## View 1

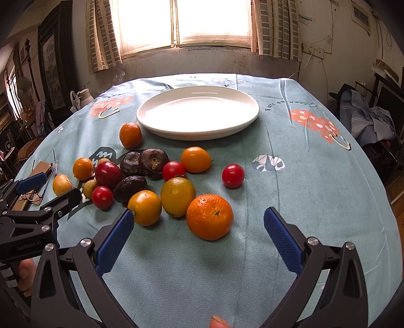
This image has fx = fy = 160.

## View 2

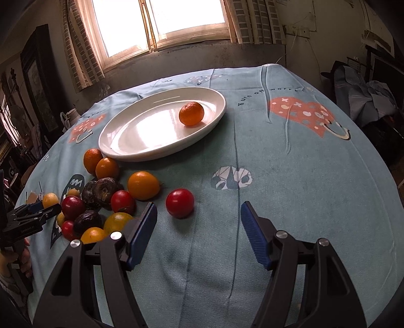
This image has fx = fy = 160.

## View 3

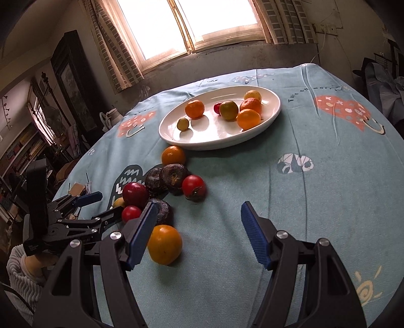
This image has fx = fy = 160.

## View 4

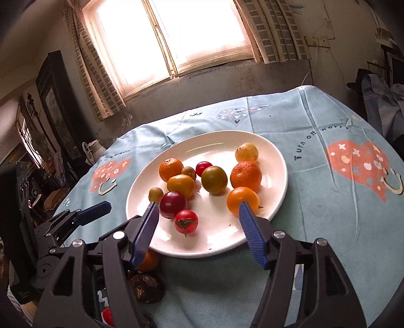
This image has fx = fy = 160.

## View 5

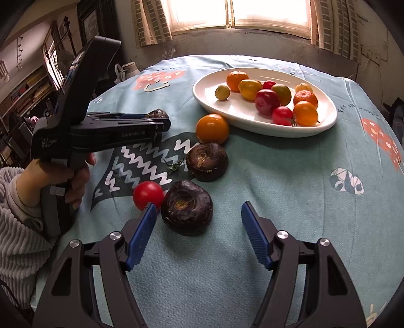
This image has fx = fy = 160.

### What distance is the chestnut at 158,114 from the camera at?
Approximately 0.206 meters.

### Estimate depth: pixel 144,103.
Approximately 0.300 meters.

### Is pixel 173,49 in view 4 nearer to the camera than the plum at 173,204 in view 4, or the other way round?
Looks like the plum at 173,204 in view 4.

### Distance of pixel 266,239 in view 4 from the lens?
Estimated at 0.071 meters.

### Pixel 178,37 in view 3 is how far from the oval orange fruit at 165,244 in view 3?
Close to 1.245 meters.

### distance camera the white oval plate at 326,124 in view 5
0.145 meters.

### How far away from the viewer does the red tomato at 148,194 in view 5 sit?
About 0.132 meters.

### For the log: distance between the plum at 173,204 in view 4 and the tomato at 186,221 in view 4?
Approximately 0.035 meters.

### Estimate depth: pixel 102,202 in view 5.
I'd estimate 0.153 meters.

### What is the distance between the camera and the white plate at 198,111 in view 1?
Roughly 0.337 meters from the viewpoint.

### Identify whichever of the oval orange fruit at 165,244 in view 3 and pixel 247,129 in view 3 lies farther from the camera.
Pixel 247,129 in view 3 is deeper.

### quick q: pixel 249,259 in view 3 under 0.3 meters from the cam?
yes

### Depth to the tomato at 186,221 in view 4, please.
The camera is 0.165 meters from the tomato at 186,221 in view 4.

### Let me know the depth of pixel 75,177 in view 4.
1.583 meters from the camera.

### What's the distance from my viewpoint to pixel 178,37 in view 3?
I'd estimate 0.843 meters.

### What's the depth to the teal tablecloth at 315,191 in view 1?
Close to 0.154 meters.

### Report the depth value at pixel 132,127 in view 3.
I'd say 0.456 meters.

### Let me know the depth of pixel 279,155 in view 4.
0.204 meters.

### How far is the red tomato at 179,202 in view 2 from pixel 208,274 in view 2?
I'd say 0.072 meters.

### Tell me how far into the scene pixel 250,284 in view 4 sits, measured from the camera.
About 0.117 meters.

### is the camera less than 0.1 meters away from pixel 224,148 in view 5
no

